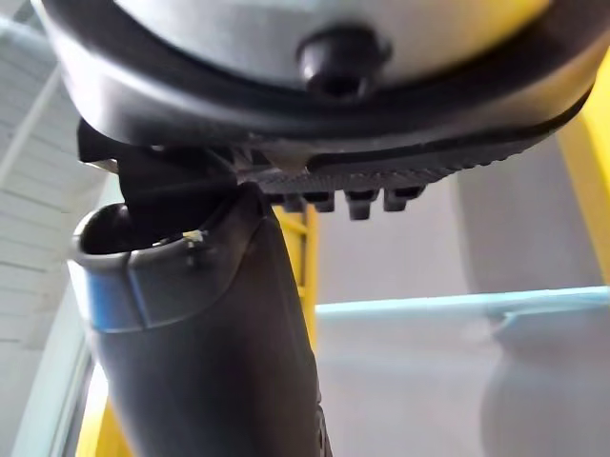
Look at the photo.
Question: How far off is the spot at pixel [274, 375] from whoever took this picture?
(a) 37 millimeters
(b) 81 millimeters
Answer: (b)

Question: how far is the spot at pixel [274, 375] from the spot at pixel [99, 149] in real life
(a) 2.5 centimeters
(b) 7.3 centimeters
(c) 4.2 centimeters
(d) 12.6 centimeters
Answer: (b)

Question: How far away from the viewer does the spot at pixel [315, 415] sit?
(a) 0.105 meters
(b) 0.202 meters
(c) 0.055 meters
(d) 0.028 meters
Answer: (a)

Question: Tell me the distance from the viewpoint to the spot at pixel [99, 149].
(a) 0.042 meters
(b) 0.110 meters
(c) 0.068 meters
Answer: (c)

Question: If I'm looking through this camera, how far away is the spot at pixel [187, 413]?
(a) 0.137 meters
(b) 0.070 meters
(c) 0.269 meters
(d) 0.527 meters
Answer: (b)

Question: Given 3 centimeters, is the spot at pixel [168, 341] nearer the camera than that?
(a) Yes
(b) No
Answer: (b)

